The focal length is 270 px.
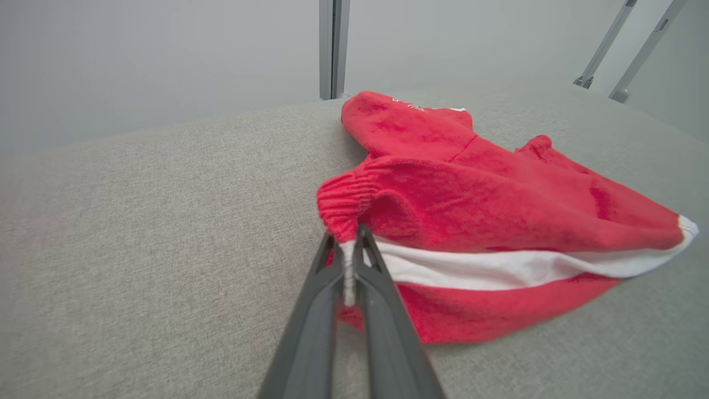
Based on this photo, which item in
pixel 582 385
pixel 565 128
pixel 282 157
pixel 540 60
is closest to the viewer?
pixel 582 385

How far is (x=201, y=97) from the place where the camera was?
52.9cm

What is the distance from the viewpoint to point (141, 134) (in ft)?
0.89

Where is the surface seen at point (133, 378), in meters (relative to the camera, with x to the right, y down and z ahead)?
(-0.094, 0.080, 0.112)

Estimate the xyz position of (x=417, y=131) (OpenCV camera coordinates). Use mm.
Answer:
(41, -38, 174)

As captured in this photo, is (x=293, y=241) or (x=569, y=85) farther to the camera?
(x=569, y=85)

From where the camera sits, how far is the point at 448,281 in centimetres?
12.7

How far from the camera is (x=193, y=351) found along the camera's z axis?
12.2 cm

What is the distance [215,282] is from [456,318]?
123 mm

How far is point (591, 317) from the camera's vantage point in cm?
14.9

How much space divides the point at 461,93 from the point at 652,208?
26.5 cm

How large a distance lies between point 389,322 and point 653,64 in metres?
1.24

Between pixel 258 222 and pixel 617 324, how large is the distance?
0.22 meters

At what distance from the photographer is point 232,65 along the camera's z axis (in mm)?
516

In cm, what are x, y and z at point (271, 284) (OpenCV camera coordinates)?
(-4.4, 5.0, 14.7)

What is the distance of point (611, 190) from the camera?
187 mm

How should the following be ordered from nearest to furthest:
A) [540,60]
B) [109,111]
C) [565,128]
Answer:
[565,128] → [109,111] → [540,60]

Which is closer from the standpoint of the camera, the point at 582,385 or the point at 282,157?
the point at 582,385

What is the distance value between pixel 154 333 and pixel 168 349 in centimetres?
1.2

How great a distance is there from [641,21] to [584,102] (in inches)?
30.79

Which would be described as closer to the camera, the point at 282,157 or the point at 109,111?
the point at 282,157

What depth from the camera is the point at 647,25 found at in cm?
78.2

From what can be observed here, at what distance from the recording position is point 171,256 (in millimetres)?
156
